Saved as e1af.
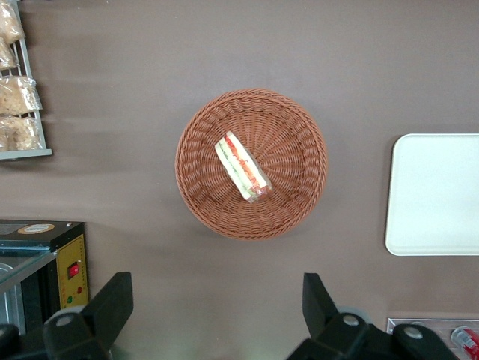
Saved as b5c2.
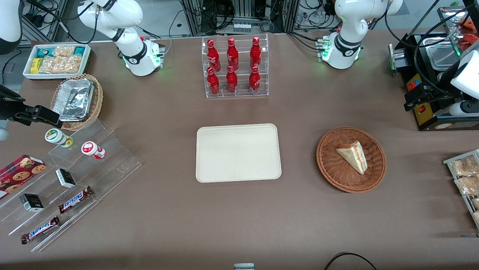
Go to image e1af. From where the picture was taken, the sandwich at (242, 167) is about 518 mm away.
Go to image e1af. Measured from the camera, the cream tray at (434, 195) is 622 mm away.
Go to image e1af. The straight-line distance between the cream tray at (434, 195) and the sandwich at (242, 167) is 430 mm.
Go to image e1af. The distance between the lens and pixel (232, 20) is 565 mm.
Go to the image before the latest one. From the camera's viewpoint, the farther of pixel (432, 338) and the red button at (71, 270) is the red button at (71, 270).
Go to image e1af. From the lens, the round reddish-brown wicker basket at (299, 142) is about 588 mm away.
